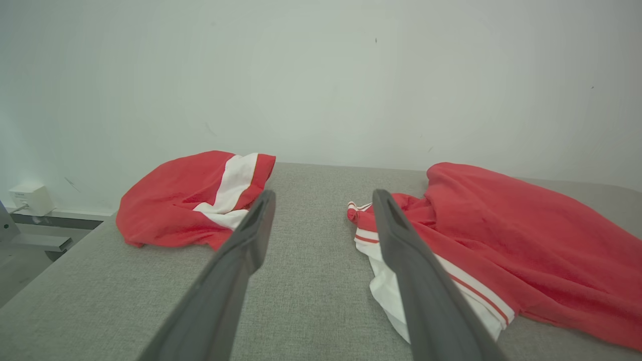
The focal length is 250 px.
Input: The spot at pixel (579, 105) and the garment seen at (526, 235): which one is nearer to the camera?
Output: Should be the garment seen at (526, 235).
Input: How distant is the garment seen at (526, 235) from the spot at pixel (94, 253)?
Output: Best guess: 491 mm.
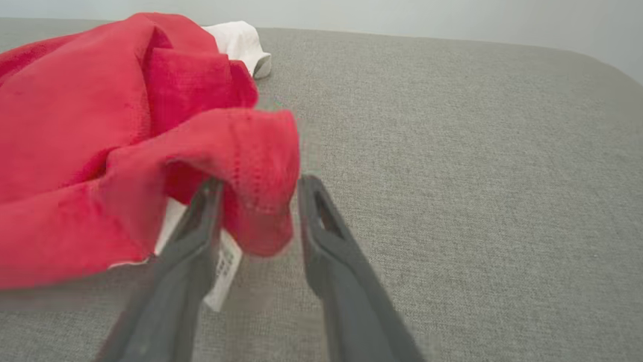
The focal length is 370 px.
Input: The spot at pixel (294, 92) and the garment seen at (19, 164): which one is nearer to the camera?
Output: Should be the garment seen at (19, 164).
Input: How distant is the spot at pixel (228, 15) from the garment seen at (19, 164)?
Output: Best guess: 481 mm.
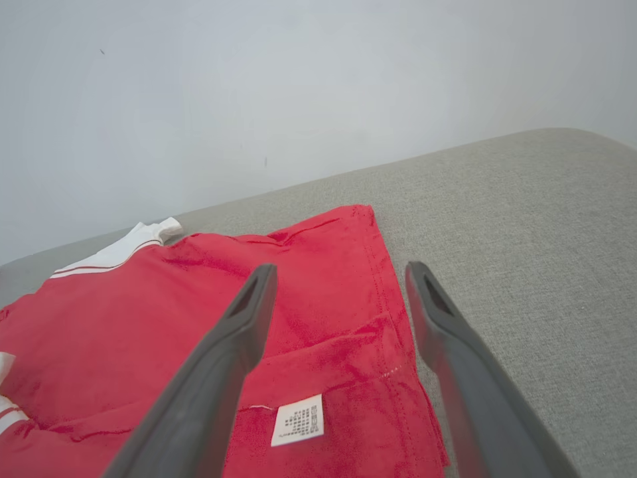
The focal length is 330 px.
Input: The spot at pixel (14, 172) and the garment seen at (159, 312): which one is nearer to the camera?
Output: Should be the garment seen at (159, 312).
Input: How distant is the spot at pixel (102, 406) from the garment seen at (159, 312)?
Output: Best guess: 81 mm.
